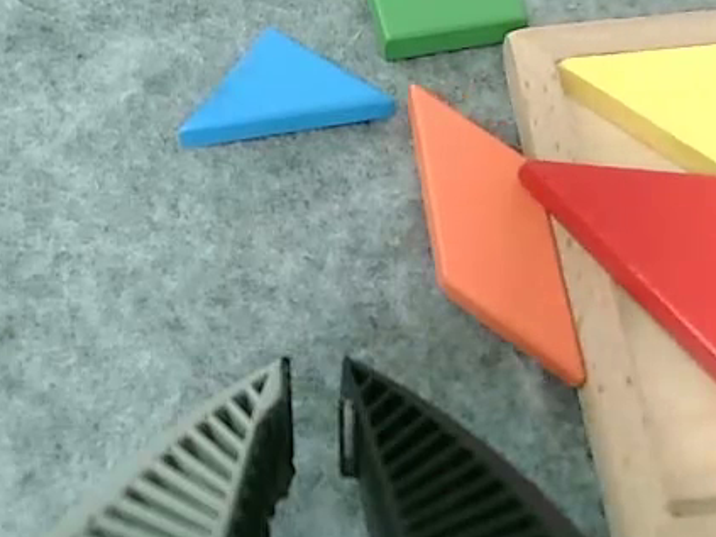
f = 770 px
What is the distance between the camera and the point at (342, 519)? Give it in meters.
Close to 0.143 m.
What's the depth to the point at (613, 334)? Give it in meters.
It's 0.148 m away.
Any idea how far the point at (342, 519) is from the point at (77, 156)? Give it in meters.
About 0.092 m.
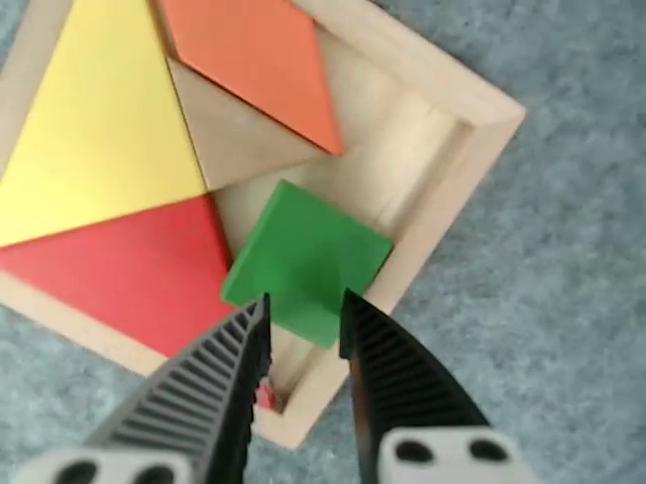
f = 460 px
What is the distance between the camera and the point at (340, 35)? Give it in meters.
Close to 0.115 m.
What's the depth to the point at (64, 435)? Give it in meters.
It's 0.163 m away.
Any idea how far the point at (85, 274) is from the point at (112, 204)? Give it in meters.
About 0.025 m.
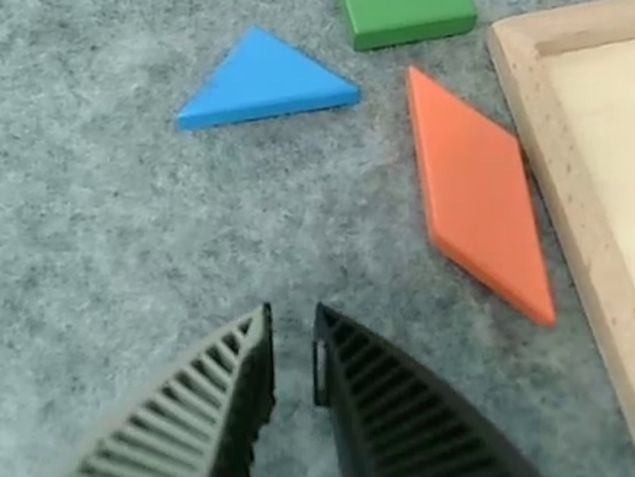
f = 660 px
What is the distance between the camera and the point at (333, 92)? Give it in meters.
Close to 0.161 m.
What's the depth to the point at (314, 287)? Give it in meters.
It's 0.151 m away.
Any idea how far the point at (446, 416) is from the point at (551, 261)? Give it in meters.
About 0.068 m.
